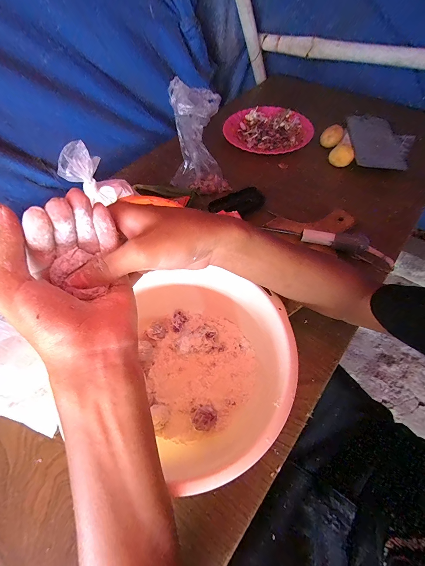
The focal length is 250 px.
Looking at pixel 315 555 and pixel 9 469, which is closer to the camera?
pixel 9 469

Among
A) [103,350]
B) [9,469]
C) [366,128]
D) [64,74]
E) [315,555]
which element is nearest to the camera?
[103,350]

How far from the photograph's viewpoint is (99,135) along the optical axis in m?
0.680

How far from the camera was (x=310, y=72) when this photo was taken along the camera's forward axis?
0.820m

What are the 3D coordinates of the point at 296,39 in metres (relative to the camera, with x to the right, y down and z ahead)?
(0.243, -0.706, 0.735)

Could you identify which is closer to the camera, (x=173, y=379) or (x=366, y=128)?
(x=173, y=379)

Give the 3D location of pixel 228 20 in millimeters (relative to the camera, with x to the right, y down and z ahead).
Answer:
(46, -756, 729)

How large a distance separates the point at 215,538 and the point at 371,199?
1295mm

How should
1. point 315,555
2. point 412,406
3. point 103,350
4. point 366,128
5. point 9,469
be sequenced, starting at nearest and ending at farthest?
point 103,350 < point 9,469 < point 315,555 < point 366,128 < point 412,406

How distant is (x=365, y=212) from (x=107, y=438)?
1.401 m

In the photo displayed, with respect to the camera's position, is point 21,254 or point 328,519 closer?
point 21,254

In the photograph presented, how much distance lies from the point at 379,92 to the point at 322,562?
1120 mm

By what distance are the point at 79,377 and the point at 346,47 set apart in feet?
3.310

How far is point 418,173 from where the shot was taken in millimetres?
939

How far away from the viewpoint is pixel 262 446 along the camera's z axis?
22.5 centimetres

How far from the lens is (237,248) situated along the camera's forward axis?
223mm

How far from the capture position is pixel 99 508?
0.158 meters

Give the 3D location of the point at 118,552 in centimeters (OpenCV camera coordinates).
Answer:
(-5.9, 17.1, 16.1)

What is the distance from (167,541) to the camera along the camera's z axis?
7.22 inches

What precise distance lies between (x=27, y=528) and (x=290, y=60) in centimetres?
119.9

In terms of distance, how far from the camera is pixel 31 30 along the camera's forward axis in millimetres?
503

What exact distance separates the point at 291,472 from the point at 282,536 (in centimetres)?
7.9

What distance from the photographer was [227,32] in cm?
75.5
